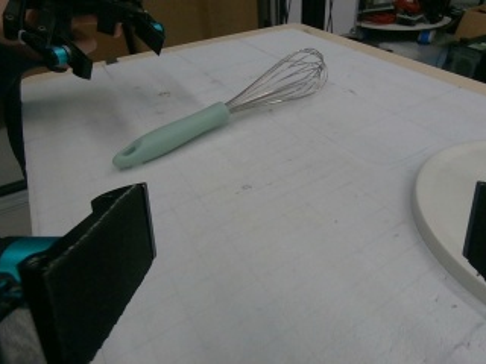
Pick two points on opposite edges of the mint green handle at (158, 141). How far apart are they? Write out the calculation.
True size ≈ 12.7 cm
Edges: (114, 164), (226, 108)
Apparent size = √((226 - 114)² + (164 - 108)²) = 125 px
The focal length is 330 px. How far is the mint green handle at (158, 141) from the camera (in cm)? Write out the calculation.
Depth = focal length · true size / apparent size = 330 · 12.7 / 125 = 33.5 cm
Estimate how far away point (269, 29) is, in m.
0.691
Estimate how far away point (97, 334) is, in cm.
6.3
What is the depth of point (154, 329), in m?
0.189
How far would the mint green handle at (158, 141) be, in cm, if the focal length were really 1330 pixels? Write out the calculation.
Depth = focal length · true size / apparent size = 1330 · 12.7 / 125 = 135.1 cm
